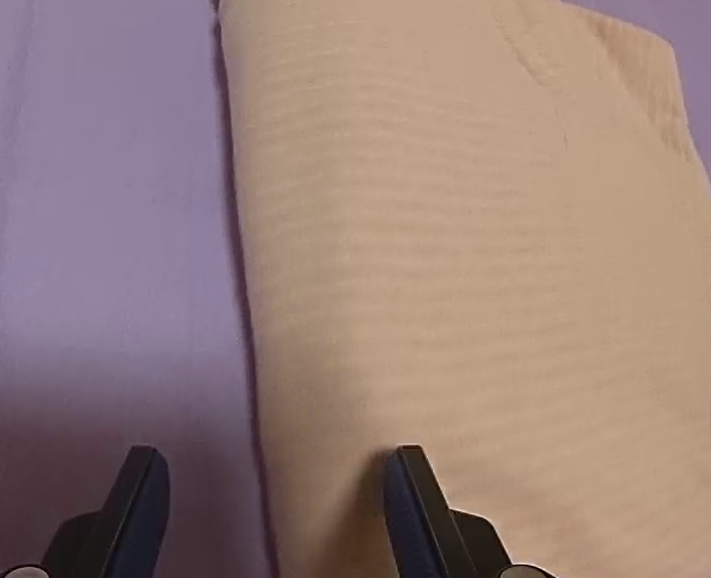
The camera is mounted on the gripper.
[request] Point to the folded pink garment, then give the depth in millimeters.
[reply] (x=468, y=266), 155 millimeters
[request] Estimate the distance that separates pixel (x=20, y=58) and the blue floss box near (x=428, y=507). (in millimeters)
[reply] no blue floss box in this image
